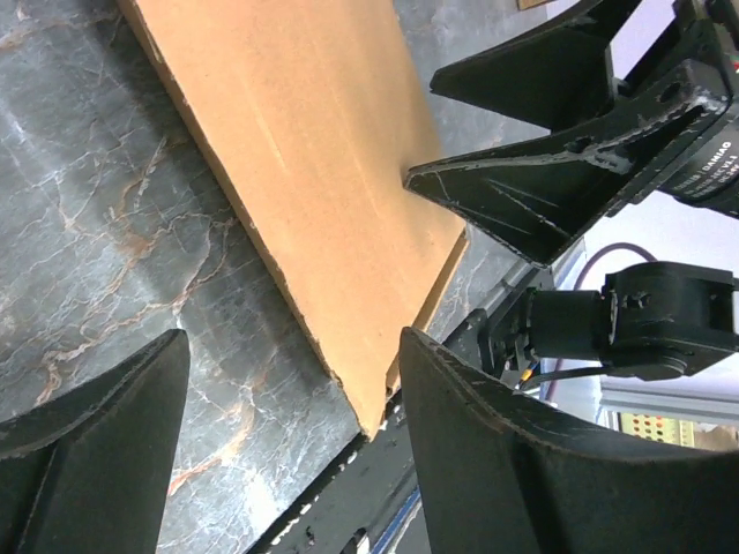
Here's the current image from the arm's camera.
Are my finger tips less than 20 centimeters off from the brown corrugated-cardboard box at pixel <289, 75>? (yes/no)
yes
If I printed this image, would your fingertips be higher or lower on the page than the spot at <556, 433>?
higher
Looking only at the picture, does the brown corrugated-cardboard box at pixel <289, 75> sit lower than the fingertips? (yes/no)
no
